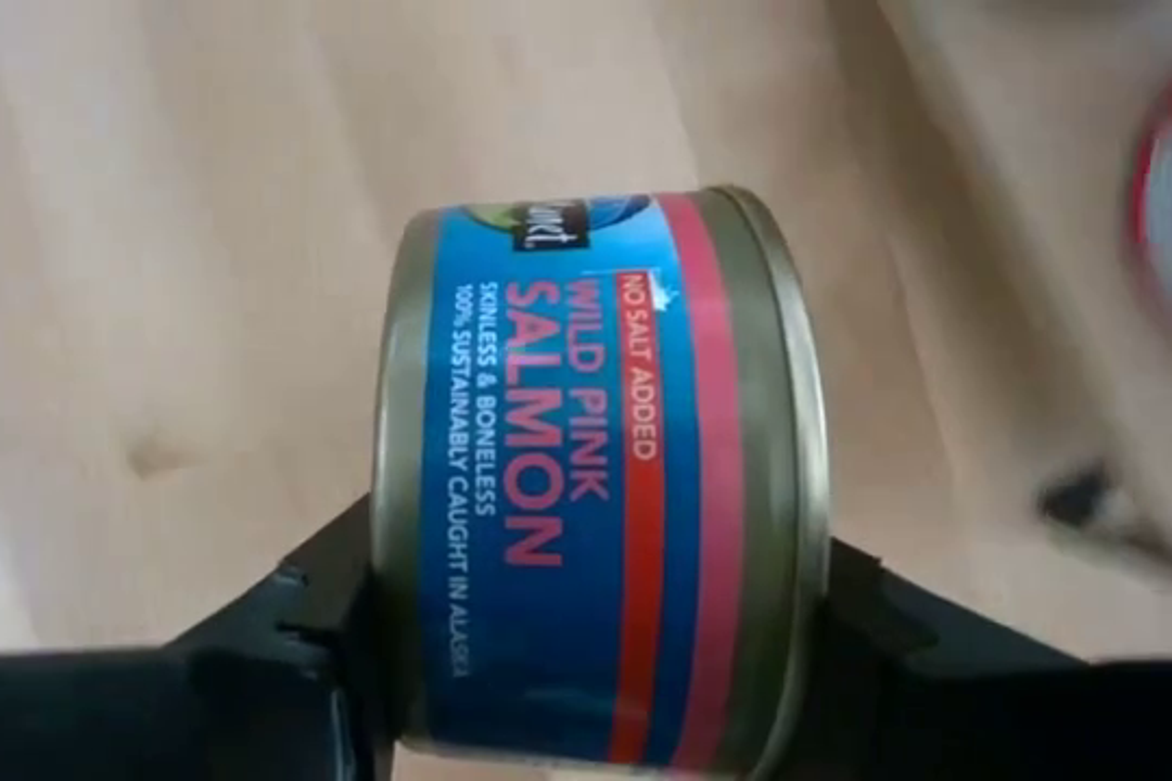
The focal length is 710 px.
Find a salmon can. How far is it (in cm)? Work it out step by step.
Pixel: (600, 495)
Edges: (374, 482), (825, 482)
Span in the image = 825 - 374 = 451 px
True span ~ 4.5 cm
Distance from the camera = focal length * true span / span in the image = 710 * 4.5 / 451 = 7.1 cm
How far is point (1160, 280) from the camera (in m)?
0.153
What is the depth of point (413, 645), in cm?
7.3
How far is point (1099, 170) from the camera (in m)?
0.154
